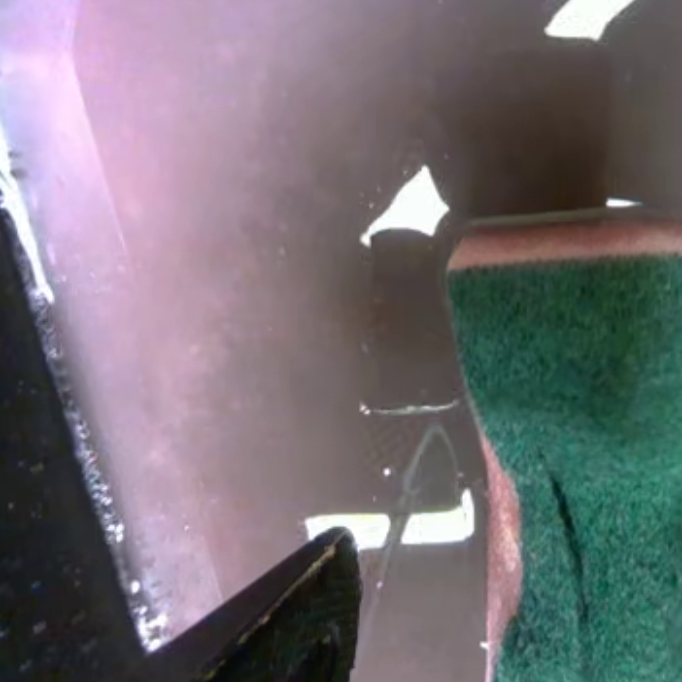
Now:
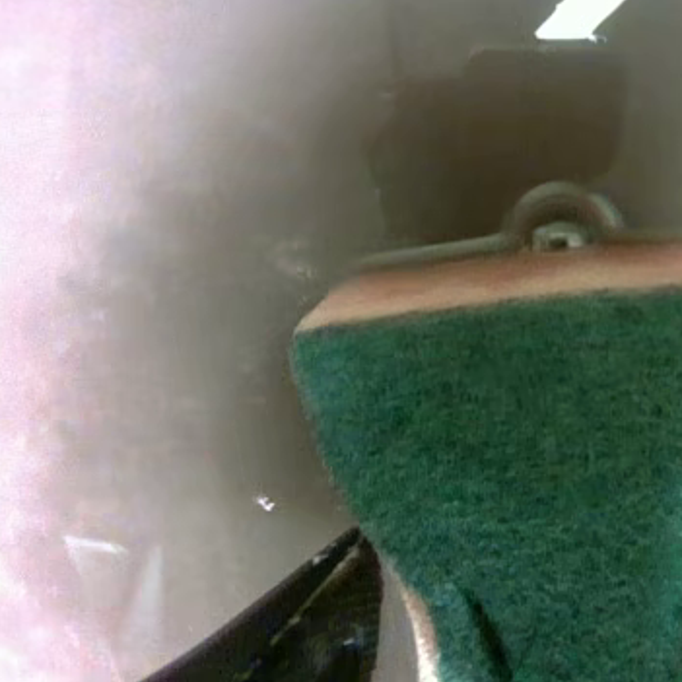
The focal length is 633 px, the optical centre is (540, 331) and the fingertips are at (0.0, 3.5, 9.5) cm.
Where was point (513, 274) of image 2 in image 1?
[602, 238]
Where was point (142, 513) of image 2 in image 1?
[281, 413]
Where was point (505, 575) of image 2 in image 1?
[586, 457]
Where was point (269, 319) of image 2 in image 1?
[395, 263]
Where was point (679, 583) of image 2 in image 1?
out of view
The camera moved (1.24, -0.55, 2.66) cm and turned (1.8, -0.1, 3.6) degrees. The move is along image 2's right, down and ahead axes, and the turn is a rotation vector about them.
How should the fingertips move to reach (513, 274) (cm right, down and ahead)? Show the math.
In image 1: (602, 238)
Lens distortion: small
Corrected for the turn = (602, 238) rotated by (-1.8, 0.1, -3.6) degrees = (598, 254)
Shift in x = 598 - 513 = 85 px
Pixels from centre = 598 - 540 = 58 px
Depth = (focal length * move right - pixels from centre * move ahead) / shift = (633 * 1.24 - 58 * 2.66) / 85 = (784.92 - 154.28) / 85 = 630.64 / 85 = 7.4 cm
Right of the camera = (x - centre x) * depth / focal length = (513 - 540) * 7.4 / 633 = -0.3 cm
Down from the camera = (y - centre y) * depth / focal length = (274 - 331) * 7.4 / 633 = -0.7 cm
Offset = (right, down, depth) - fingertips = (-0.3, -0.7, 7.4) - (0.0, 3.5, 9.5) = (-0.3, -4.2, -2.1) cm
Between the fingers? no
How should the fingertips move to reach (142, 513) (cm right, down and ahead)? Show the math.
In image 1: (281, 413)
Lens distortion: small
Corrected for the turn = (281, 413) rotated by (-1.8, 0.1, -3.6) degrees = (287, 449)
Shift in x = 287 - 142 = 145 px
Pixels from centre = 287 - 540 = -253 px
Depth = (focal length * move right - pixels from centre * move ahead) / shift = (633 * 1.24 - (-253) * 2.66) / 145 = (784.92 - (-672.98)) / 145 = 1457.9 / 145 = 10.1 cm
Right of the camera = (x - centre x) * depth / focal length = (142 - 540) * 10.1 / 633 = -6.4 cm
Down from the camera = (y - centre y) * depth / focal length = (513 - 331) * 10.1 / 633 = 2.9 cm
Offset = (right, down, depth) - fingertips = (-6.4, 2.9, 10.1) - (0.0, 3.5, 9.5) = (-6.4, -0.6, 0.6) cm
Between the fingers? no
